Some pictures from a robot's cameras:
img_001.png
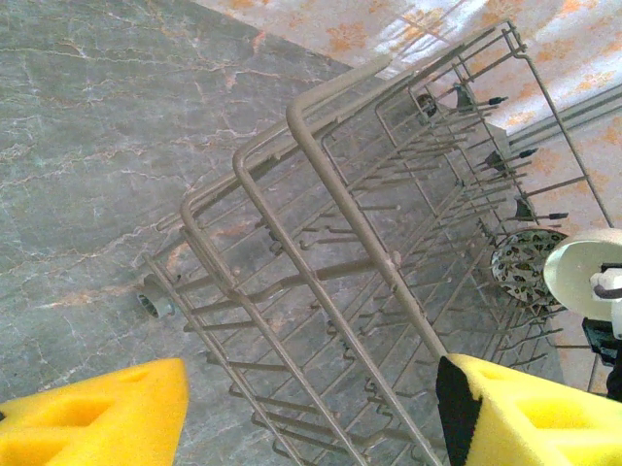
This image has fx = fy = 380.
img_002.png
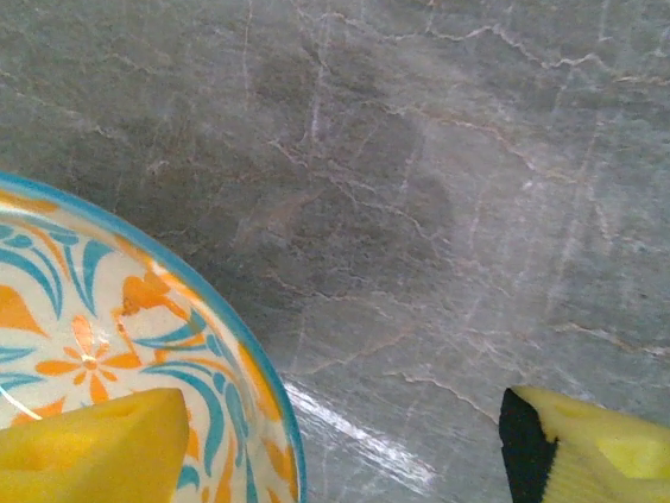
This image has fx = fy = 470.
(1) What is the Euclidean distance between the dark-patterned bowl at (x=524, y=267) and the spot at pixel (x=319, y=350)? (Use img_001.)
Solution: approx. 33.8 centimeters
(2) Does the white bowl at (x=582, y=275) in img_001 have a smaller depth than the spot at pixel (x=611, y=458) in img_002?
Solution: no
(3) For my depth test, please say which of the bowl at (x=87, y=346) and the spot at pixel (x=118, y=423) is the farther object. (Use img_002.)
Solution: the bowl at (x=87, y=346)
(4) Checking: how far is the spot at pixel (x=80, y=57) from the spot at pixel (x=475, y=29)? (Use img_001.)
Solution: approx. 45.7 centimeters
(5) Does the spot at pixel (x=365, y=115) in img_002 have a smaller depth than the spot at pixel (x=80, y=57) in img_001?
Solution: yes
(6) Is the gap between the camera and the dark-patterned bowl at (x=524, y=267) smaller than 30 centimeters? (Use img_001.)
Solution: no
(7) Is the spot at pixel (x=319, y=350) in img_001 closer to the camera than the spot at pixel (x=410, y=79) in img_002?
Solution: no
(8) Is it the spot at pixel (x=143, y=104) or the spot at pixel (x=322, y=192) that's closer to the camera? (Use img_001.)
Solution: the spot at pixel (x=143, y=104)
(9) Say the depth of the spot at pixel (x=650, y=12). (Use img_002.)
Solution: approx. 11.5 centimeters
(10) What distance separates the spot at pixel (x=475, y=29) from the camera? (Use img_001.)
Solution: approx. 48.7 centimeters
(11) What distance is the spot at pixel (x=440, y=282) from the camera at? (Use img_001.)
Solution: approx. 50.8 centimeters
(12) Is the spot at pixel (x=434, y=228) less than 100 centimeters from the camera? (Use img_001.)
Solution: yes
